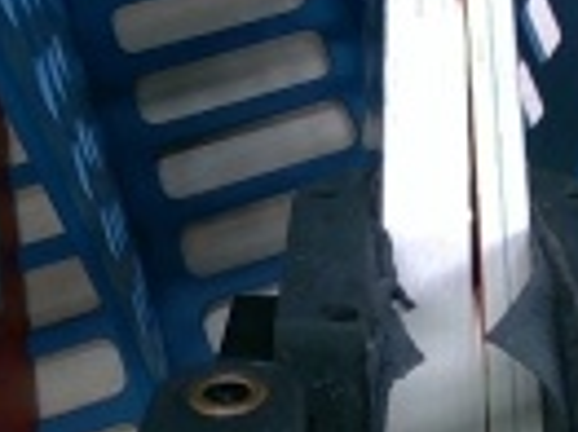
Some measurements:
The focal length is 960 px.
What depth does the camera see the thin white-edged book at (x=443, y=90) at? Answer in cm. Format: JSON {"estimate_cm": 11.3}
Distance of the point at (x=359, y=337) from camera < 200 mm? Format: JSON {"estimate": true}
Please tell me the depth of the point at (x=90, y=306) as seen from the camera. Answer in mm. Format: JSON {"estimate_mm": 268}
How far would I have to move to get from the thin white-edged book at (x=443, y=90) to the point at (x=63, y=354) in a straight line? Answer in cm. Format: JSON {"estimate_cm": 17.9}
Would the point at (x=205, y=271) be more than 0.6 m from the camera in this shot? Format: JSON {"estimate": false}
